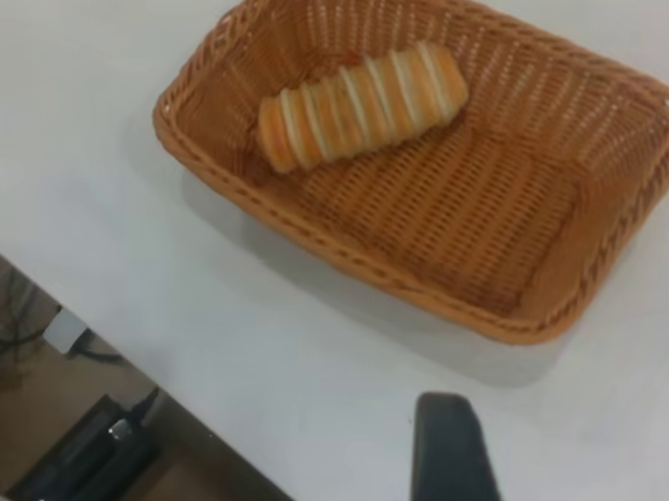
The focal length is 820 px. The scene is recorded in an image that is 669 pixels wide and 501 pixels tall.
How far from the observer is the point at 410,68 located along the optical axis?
0.557m

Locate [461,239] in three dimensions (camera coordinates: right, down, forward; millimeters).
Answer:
(86, -8, 559)

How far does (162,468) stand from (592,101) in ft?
3.652

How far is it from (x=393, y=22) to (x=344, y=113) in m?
0.080

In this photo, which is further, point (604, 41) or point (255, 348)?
point (604, 41)

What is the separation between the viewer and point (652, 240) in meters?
0.564

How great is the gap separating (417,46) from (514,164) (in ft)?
0.349

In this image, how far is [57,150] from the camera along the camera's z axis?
2.016 feet

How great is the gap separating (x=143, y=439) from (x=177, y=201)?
3.034ft

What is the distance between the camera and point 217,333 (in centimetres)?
55.1

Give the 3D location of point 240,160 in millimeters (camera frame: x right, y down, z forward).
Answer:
(-68, -65, 588)

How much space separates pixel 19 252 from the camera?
582mm

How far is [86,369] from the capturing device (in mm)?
1512

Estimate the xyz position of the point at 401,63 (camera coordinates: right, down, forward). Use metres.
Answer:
(0.045, -0.126, 0.558)

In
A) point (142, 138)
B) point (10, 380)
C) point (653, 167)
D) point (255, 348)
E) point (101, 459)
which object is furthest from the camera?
point (10, 380)

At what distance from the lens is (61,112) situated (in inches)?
24.74

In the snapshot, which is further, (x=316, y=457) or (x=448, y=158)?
(x=448, y=158)

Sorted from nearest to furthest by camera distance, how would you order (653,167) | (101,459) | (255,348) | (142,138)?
(653,167), (255,348), (142,138), (101,459)

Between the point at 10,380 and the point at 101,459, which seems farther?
the point at 10,380

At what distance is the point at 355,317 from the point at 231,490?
3.138ft

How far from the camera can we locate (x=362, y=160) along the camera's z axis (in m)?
0.586

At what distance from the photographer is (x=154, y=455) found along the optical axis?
1.406 meters

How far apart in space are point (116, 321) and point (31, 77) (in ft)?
0.735
